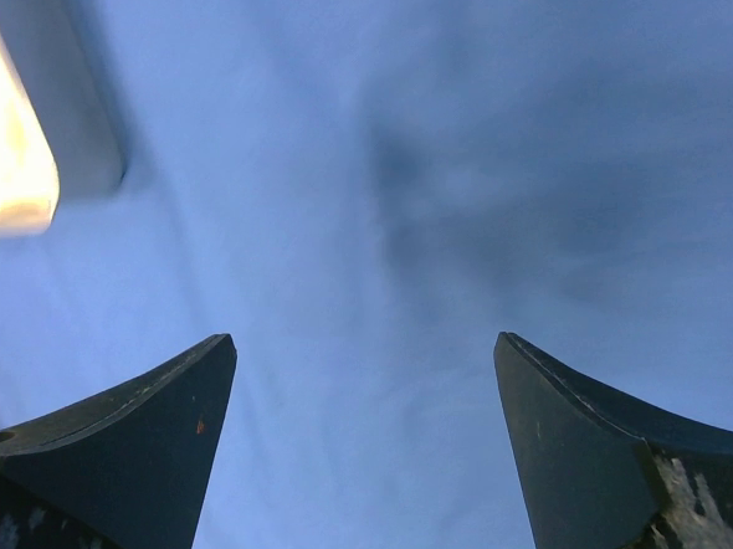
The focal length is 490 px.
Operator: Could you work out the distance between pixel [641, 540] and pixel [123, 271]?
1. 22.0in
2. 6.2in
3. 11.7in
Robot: 3.
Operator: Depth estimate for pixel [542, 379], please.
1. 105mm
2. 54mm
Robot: 1.
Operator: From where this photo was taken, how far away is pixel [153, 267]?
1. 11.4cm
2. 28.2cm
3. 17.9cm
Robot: 2.
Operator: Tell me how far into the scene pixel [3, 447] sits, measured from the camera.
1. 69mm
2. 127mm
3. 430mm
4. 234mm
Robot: 1.
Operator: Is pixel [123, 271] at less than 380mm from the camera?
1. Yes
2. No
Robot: 1.
